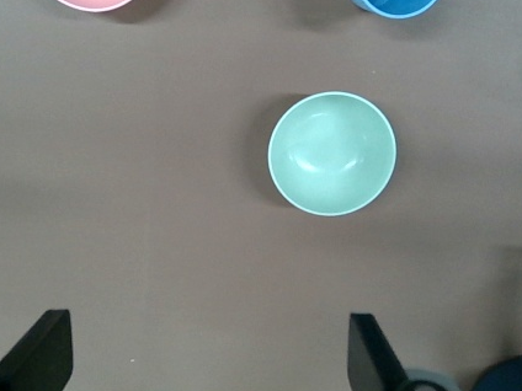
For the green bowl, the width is 134 mm.
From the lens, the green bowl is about 550 mm away.
